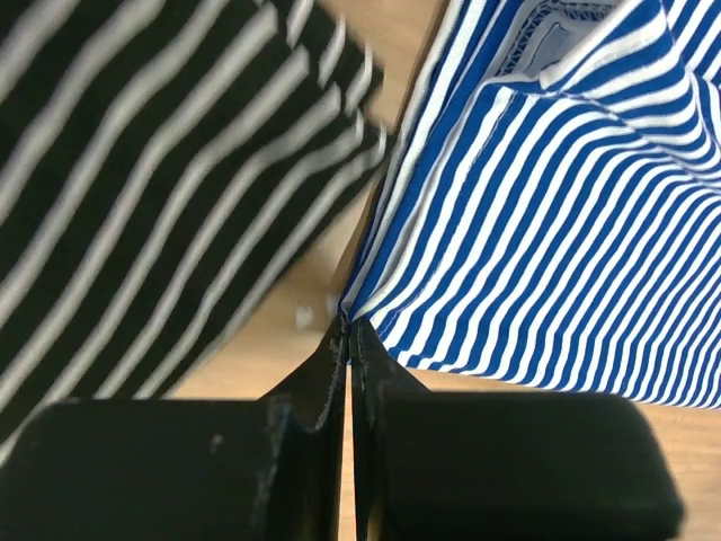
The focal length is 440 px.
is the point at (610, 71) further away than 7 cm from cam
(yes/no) yes
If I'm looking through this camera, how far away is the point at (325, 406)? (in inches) approx. 3.0 in
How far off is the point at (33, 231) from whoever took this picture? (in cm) approx. 8.5 cm
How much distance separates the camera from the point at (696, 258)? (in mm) approx. 200 mm
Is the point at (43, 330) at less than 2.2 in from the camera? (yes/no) no
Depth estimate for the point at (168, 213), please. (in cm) approx. 10.0 cm
